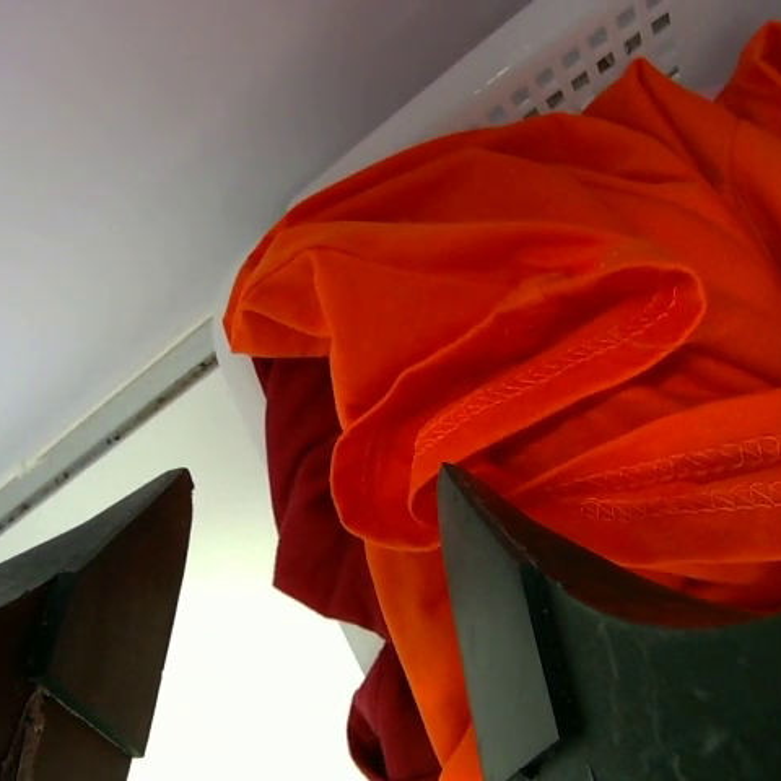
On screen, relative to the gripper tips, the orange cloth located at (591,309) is higher.
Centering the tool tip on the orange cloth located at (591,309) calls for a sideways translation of 6.8 centimeters right.
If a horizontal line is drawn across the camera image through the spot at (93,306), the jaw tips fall below it.
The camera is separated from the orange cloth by 15.8 centimeters.
